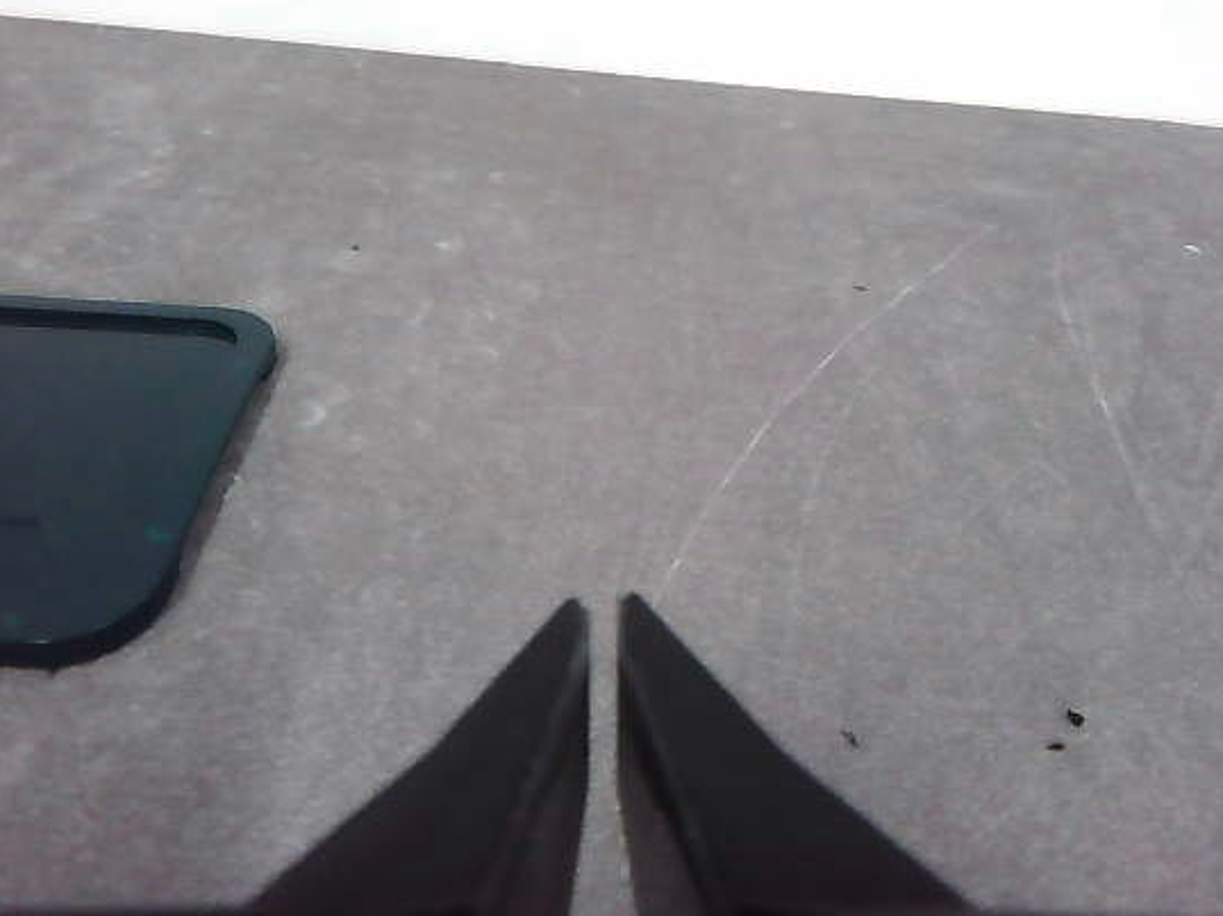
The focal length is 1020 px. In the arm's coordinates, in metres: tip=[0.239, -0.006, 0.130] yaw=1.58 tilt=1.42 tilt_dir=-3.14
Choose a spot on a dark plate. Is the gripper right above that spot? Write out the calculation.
Dark plate: pixel (14, 469)
Going straight down, the gripper lands: below the picture
Offset right in the picture ≈ -0.169 m
Offset up in the picture ≈ 0.158 m
Picture right, in the arm's axes = (cos(yaw), sin(yaw)) = (cos(1.58), sin(1.58)) = (-0.009, 1.000)
Picture up, in the arm's axes = (-sin(yaw), cos(yaw)) = (-1.000, -0.009)
Move = offset right · picture right + offset up · picture up = -0.169 · (-0.009, 1.000) + 0.158 · (-1.000, -0.009) = (-0.156, -0.170) m
Target = tip + move = (0.239, -0.006) + (-0.156, -0.170) = (0.083, -0.176) m
Distance to move = √((-0.156)² + (-0.170)²) = 0.231 m
Lined up (within 0.02 m)? 0.231 ≥ 0.02, so no
